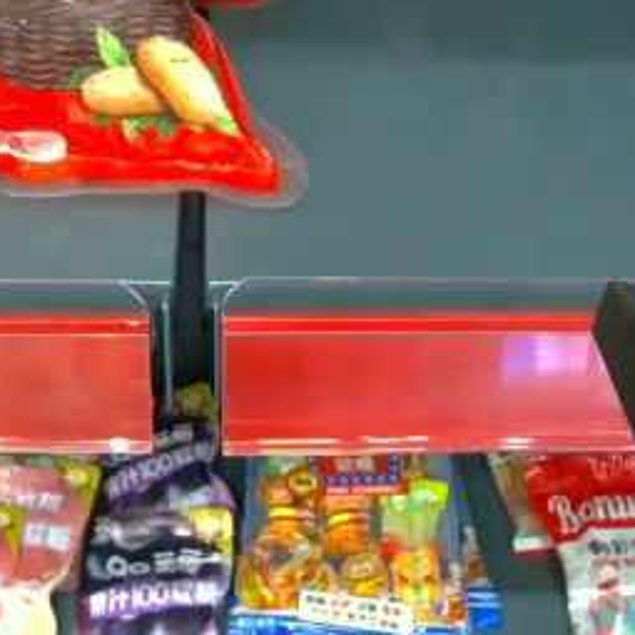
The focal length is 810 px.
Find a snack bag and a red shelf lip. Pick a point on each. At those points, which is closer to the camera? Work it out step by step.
Snack bag: at (354, 576), depth ≈ 56.3 cm
Red shelf lip: at (347, 384), depth ≈ 22.2 cm
Comparison: 22.2 < 56.3
Closer to the camera: red shelf lip
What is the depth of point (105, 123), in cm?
24.6
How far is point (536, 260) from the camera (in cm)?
23.1
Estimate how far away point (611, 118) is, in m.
0.28
